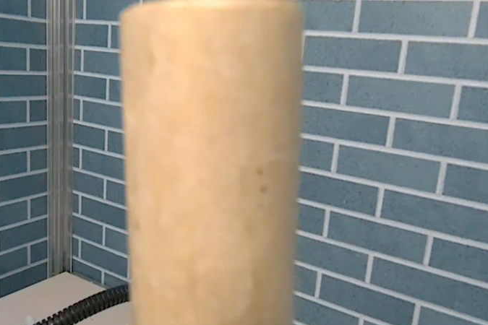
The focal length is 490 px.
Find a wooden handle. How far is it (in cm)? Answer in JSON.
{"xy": [210, 52], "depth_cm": 5.3}
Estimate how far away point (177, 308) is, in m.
0.059
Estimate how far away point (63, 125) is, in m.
0.884
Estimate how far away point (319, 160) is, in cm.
63.8
